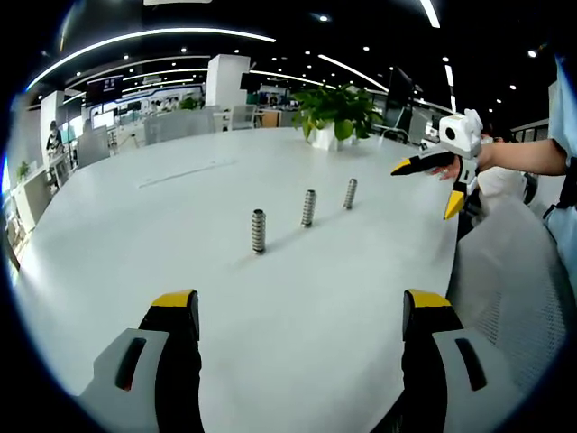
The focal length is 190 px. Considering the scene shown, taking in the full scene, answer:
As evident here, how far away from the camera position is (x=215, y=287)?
0.177m

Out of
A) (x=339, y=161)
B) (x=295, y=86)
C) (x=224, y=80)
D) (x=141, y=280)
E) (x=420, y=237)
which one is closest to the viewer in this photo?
(x=141, y=280)

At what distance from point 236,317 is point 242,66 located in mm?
5647

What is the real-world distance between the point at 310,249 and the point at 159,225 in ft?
0.786

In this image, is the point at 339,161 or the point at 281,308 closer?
the point at 281,308

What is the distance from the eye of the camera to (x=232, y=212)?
302mm

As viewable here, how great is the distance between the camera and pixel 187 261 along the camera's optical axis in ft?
0.657

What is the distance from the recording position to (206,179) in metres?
0.403

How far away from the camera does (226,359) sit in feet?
0.372

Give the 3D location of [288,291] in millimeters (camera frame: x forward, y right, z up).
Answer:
(186, -9, -85)

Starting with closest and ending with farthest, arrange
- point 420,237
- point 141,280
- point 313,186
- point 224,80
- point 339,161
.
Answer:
point 141,280 → point 420,237 → point 313,186 → point 339,161 → point 224,80

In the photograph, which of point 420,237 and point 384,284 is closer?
point 384,284

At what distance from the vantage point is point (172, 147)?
2.238 ft

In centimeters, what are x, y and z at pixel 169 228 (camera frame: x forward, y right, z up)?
(24.5, -19.4, -2.8)

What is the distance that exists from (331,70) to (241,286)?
6.850 m

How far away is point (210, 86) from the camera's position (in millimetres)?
3900

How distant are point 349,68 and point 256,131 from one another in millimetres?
5424

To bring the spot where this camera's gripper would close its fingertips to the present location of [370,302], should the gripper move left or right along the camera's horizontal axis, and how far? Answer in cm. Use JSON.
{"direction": "right", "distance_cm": 7.6}

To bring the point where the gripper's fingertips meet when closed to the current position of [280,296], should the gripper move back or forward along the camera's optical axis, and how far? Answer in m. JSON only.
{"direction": "forward", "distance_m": 0.065}

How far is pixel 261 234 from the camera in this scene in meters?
0.217

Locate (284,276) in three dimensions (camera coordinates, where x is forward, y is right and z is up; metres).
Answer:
(0.203, -0.014, -0.073)

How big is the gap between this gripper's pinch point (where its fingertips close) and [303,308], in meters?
0.066

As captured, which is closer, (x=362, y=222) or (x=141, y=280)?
(x=141, y=280)

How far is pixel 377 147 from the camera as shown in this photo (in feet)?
3.440

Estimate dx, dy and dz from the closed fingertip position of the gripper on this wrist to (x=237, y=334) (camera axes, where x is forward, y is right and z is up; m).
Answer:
(0.021, -0.056, -0.051)

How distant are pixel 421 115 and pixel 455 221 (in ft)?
19.641

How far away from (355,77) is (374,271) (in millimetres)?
6749
